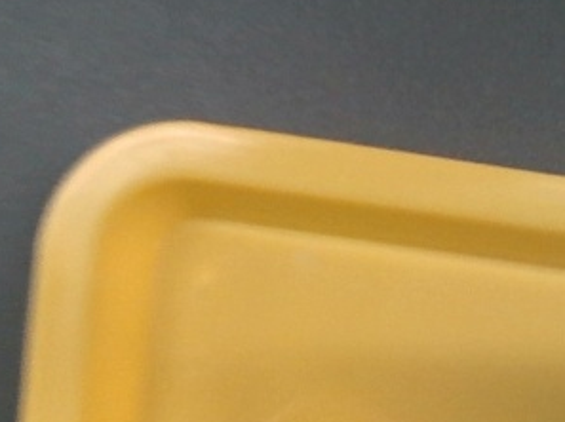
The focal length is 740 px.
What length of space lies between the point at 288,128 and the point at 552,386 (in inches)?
4.32

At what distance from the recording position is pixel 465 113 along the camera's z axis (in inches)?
8.59

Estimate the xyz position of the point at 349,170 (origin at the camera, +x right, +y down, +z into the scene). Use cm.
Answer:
(1.7, -1.0, 18.9)

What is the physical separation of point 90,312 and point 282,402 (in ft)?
0.204

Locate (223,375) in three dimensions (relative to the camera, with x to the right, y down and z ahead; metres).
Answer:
(-0.017, 0.049, 0.216)

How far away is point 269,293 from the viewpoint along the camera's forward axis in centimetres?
21.6

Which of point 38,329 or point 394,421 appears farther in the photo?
point 394,421

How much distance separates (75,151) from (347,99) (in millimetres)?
81

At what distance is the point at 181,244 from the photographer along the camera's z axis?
0.711 feet

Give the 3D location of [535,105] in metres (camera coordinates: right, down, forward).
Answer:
(0.074, -0.031, 0.217)

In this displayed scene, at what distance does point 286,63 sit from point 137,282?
0.250 ft

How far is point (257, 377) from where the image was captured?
216 mm

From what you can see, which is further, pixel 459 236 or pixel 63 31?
pixel 63 31

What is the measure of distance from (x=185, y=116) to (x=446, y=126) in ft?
0.250

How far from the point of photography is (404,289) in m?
0.214

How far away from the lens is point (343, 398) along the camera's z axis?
0.703ft

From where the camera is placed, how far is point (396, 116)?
0.219 metres

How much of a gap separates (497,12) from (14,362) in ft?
0.580

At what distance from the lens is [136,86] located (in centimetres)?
22.3

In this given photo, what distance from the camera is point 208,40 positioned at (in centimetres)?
22.3

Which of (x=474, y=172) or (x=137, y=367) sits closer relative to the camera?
(x=474, y=172)
